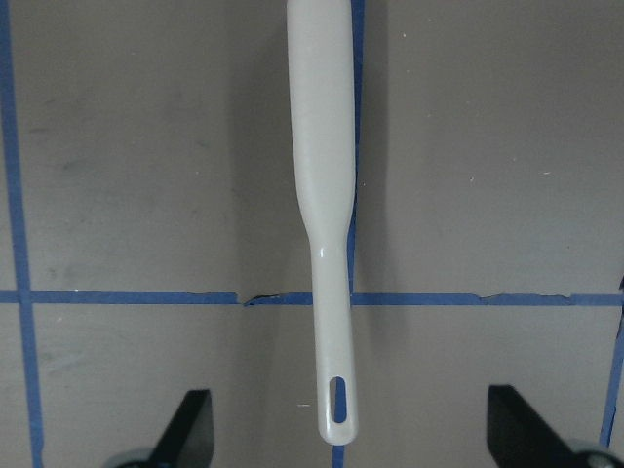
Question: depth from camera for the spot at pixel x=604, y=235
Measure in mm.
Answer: Its depth is about 364 millimetres.

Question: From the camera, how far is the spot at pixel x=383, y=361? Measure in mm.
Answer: It's roughly 365 millimetres from the lens.

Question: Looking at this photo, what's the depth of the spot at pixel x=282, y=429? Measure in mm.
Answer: Close to 368 millimetres.

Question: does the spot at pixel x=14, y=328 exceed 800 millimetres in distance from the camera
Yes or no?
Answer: No

